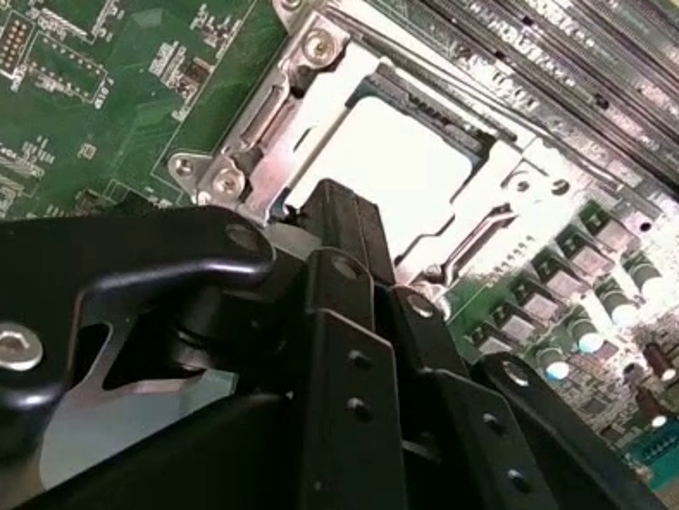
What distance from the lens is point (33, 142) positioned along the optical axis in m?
0.19

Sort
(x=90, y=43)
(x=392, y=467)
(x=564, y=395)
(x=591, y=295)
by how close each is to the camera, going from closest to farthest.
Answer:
(x=392, y=467) → (x=90, y=43) → (x=591, y=295) → (x=564, y=395)

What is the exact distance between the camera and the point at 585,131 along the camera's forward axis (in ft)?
0.63

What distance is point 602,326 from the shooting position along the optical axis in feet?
0.76

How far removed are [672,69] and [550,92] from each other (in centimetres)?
3.1

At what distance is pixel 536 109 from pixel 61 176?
13.6 centimetres

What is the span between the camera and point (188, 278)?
0.327 ft

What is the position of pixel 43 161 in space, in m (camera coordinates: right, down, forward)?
(-0.086, -0.027, 0.193)

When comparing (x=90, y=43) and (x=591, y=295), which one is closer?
(x=90, y=43)

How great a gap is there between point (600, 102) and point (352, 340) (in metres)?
0.13

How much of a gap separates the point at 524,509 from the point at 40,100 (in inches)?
6.44

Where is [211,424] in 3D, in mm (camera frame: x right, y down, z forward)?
(-15, 20, 79)

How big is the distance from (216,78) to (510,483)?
13.6cm

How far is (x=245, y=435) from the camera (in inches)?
3.13

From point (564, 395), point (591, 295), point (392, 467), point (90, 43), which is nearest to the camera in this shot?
point (392, 467)

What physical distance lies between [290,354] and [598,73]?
0.426 feet

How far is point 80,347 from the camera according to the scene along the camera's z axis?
0.09 meters

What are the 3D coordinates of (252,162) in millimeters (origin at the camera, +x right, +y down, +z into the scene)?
(-24, -26, 191)

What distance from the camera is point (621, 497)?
9.8 cm

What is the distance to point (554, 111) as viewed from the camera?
0.19m

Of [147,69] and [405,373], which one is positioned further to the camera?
[147,69]

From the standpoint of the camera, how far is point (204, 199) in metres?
0.20

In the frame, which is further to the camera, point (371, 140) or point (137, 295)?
point (371, 140)
